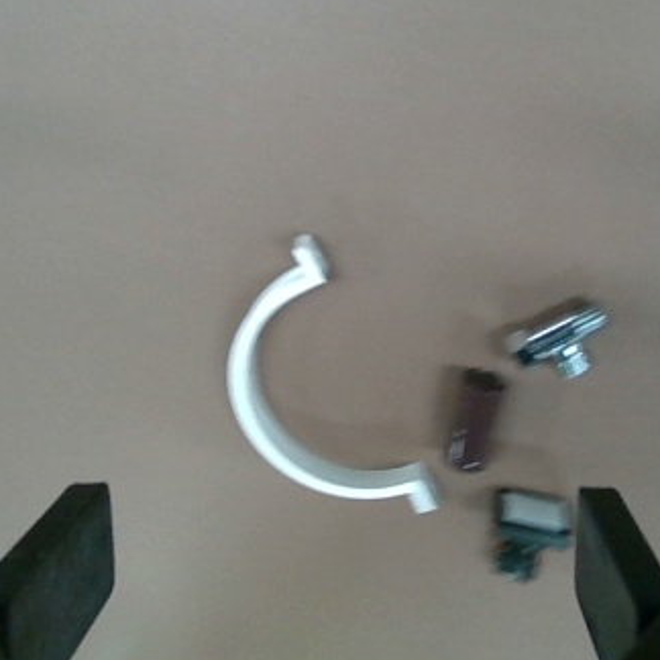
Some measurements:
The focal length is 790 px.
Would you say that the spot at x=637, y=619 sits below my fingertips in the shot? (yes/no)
Yes
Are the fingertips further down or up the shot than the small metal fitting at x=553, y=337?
Down
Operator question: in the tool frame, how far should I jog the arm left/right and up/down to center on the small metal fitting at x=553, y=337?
11 cm right, 3 cm down
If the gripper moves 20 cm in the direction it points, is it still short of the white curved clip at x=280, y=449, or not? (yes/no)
Yes
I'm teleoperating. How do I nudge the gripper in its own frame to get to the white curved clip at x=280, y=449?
7 cm left, 11 cm down, 35 cm forward
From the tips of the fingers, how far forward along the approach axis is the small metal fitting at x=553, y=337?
32 cm
